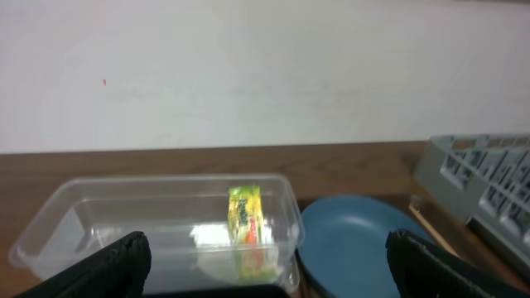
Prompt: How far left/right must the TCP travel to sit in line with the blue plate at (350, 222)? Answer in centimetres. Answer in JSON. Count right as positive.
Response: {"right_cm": 14.3}

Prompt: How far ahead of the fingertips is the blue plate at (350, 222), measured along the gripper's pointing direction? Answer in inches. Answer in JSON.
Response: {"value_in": 11.4}

